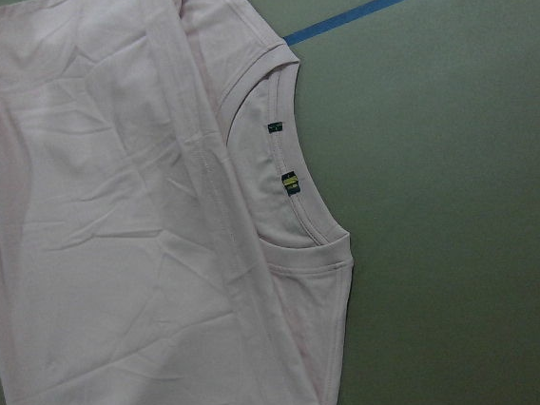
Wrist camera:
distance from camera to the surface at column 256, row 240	37 cm
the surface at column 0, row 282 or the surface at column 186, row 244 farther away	the surface at column 0, row 282
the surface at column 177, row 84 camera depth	41 cm
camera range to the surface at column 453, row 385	31 cm
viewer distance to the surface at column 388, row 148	34 cm
